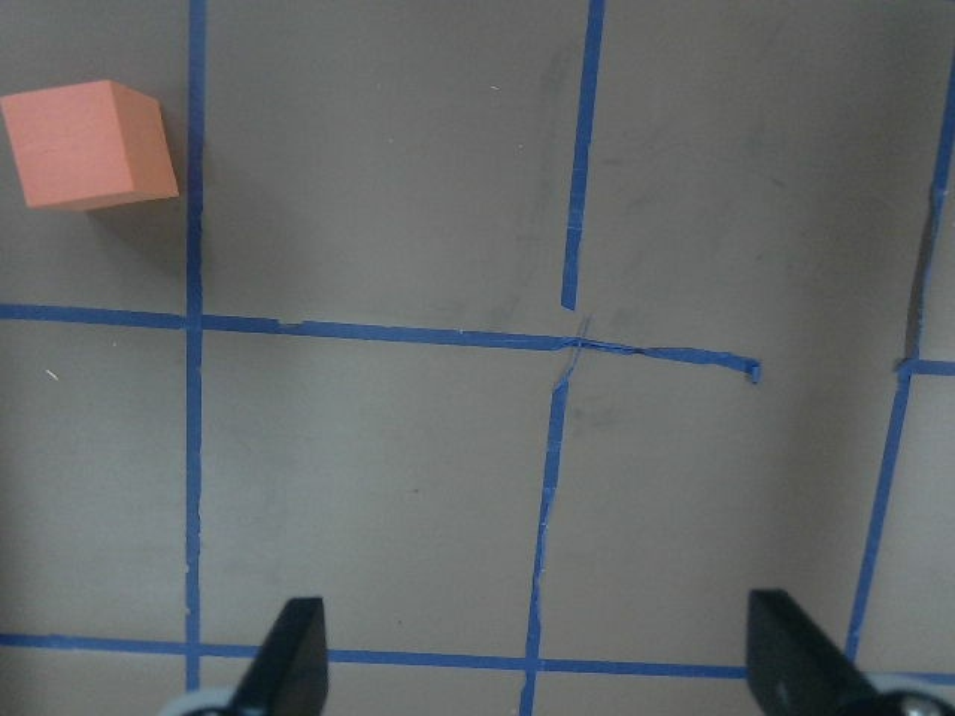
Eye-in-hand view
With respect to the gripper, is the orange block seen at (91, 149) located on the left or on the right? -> left
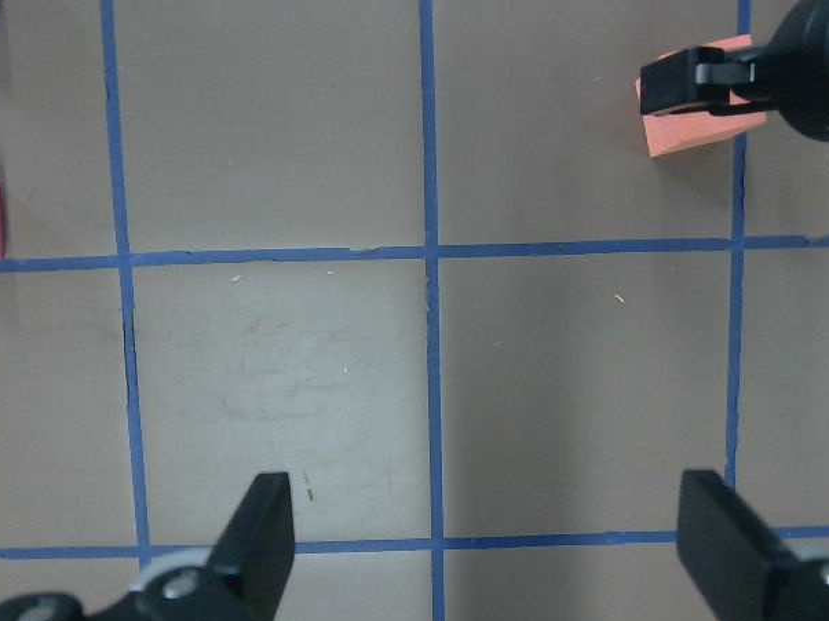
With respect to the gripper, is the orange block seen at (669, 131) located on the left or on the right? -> right
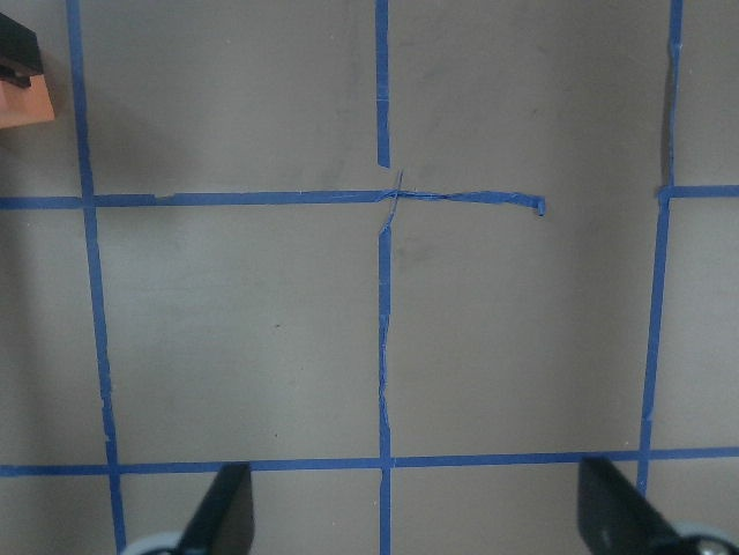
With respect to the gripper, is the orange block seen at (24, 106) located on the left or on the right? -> left
